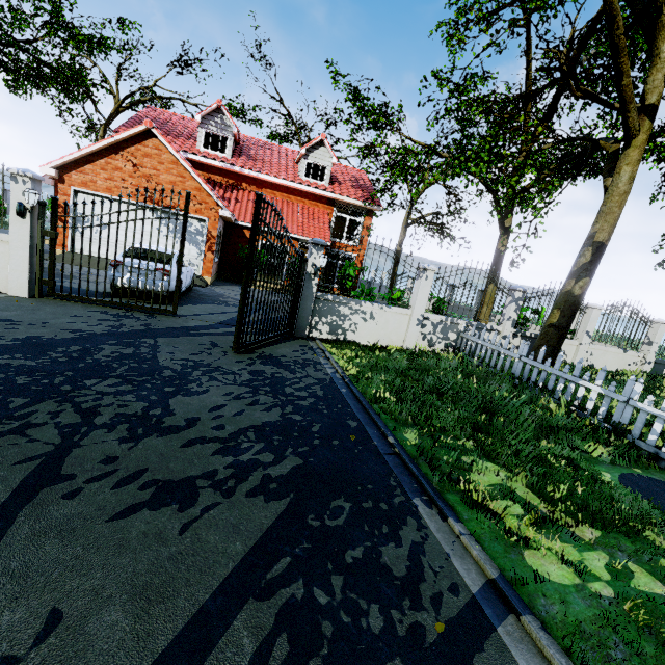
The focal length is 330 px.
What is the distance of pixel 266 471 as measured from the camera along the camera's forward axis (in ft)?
10.4

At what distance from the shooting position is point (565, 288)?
9.69m

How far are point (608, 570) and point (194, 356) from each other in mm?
5784

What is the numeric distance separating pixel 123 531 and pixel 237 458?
1135 millimetres

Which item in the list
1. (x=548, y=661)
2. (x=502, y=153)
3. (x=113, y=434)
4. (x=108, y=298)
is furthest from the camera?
(x=502, y=153)

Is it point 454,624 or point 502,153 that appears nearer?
point 454,624

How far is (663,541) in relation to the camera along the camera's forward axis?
329cm

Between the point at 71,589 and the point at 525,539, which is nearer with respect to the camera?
the point at 71,589

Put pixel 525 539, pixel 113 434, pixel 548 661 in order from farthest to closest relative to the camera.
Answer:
pixel 113 434, pixel 525 539, pixel 548 661

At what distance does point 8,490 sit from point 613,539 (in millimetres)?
5128

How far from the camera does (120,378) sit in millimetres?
4375

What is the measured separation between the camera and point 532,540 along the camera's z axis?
2982 mm

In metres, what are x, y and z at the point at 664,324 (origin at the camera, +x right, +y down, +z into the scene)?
(12.21, -0.29, 12.23)

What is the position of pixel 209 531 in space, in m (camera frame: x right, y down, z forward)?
(-0.88, 1.43, 2.38)

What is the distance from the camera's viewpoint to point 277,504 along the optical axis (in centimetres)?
278

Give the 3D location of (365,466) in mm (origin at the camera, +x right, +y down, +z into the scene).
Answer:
(357, 1457, 3629)

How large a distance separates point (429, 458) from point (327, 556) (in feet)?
6.40

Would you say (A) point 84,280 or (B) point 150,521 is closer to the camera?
(B) point 150,521

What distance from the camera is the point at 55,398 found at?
3.62 m

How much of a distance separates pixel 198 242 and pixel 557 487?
1514cm

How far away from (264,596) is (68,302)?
8.07m

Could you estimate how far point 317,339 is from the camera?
896cm

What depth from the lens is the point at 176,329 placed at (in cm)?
712
